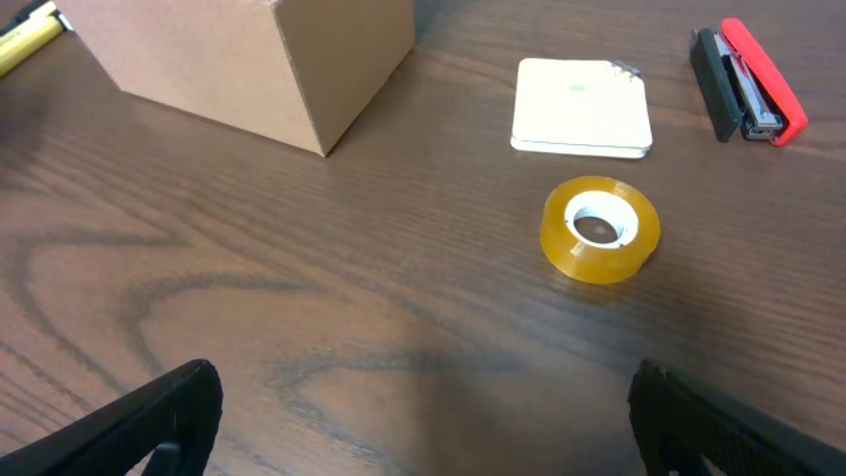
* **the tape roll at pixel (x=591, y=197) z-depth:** 22.3 cm
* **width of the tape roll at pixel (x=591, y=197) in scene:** 5.4 cm
